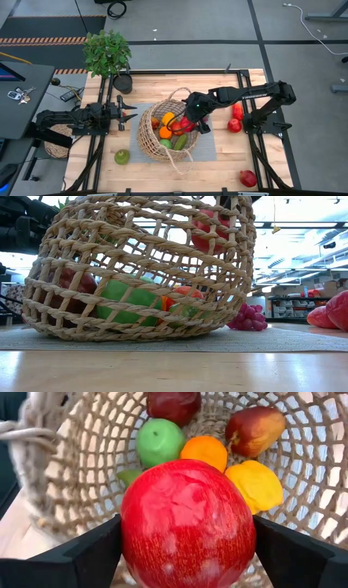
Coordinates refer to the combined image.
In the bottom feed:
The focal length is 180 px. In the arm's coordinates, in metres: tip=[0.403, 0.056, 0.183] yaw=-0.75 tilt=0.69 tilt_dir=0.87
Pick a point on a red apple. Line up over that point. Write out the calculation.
Red apple: at (187, 522)
Where the gripper would land: (189, 521)
Offset right in the picture: about -0.002 m
Offset up in the picture: about -0.006 m
Picture right, in the arm's axes = (cos(yaw), sin(yaw)) = (cos(-0.75), sin(-0.75)) = (0.732, -0.682)
Picture up, in the arm's axes = (-sin(yaw), cos(yaw)) = (0.682, 0.732)
Move = offset right * picture right + offset up * picture up = -0.002 * (0.732, -0.682) + (-0.006) * (0.682, 0.732) = (-0.006, -0.003) m
New position = tip + move = (0.403, 0.056) + (-0.006, -0.003) = (0.397, 0.053) m
Distance to move = sqrt((-0.006)^2 + (-0.003)^2) = 0.007 m
Lined up to begin with (within 0.02 m)? 0.007 < 0.02, so yes
